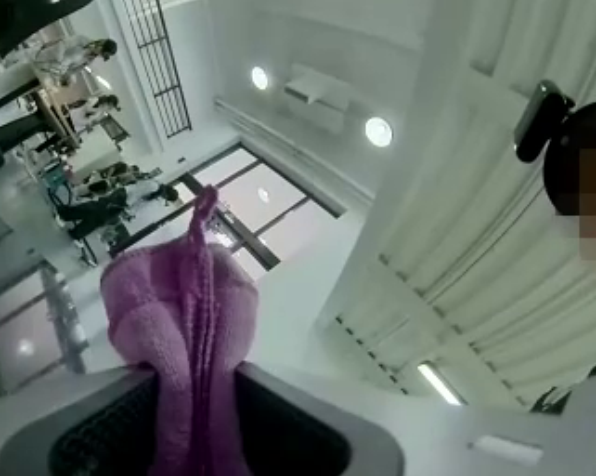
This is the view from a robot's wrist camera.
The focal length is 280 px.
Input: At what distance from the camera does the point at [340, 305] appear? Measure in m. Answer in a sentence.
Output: The estimated depth of the point at [340, 305] from the camera is 3.61 m.
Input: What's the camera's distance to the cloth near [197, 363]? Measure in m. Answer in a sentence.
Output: From the lens, the cloth near [197, 363] is about 0.09 m away.
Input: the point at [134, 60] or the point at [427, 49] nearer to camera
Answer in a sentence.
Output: When the point at [134, 60] and the point at [427, 49] are compared by distance to the camera, the closer is the point at [427, 49].
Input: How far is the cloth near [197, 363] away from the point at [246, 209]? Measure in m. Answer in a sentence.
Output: A string stretched from the cloth near [197, 363] to the point at [246, 209] would measure 5.69 m.
